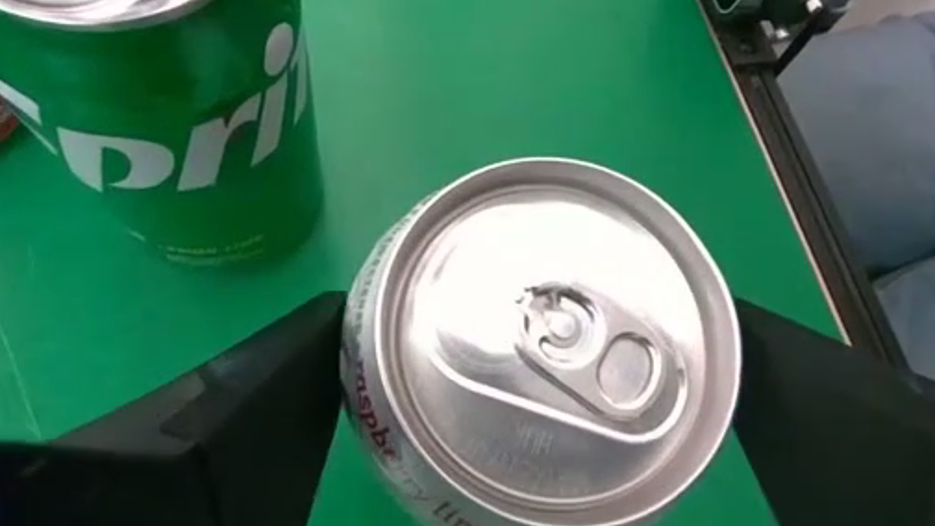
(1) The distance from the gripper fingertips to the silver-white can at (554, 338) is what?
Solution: roughly 0.024 meters
